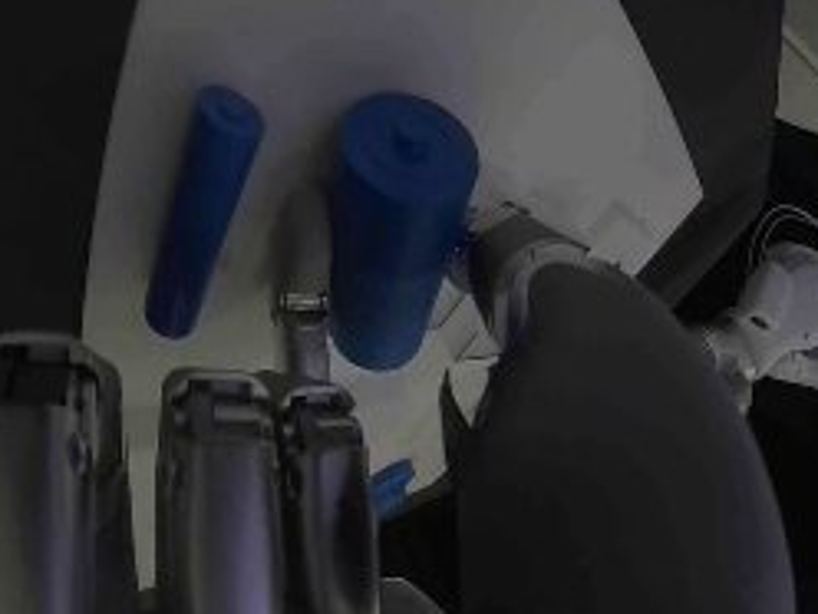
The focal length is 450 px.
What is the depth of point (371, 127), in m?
0.097
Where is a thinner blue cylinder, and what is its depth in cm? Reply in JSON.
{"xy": [202, 212], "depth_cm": 8.3}
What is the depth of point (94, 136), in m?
0.077
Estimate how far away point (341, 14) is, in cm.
8.3
